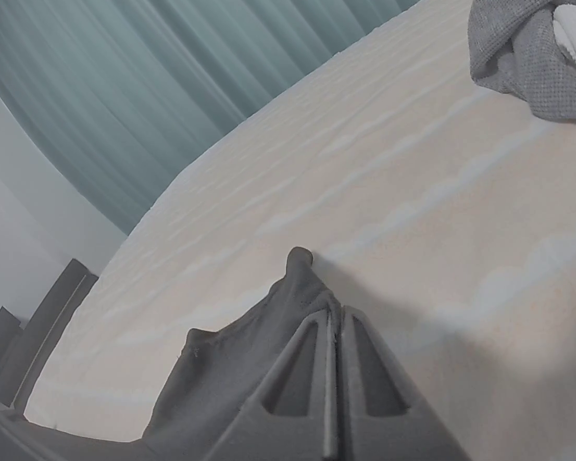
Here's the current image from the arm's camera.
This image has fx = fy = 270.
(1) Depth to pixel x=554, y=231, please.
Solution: 0.09 m
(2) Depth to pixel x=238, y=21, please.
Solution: 1.04 m
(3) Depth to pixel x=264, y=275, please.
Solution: 0.23 m
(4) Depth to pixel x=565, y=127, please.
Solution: 0.10 m
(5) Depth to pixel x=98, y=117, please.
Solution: 1.53 m
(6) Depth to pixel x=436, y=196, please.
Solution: 0.15 m
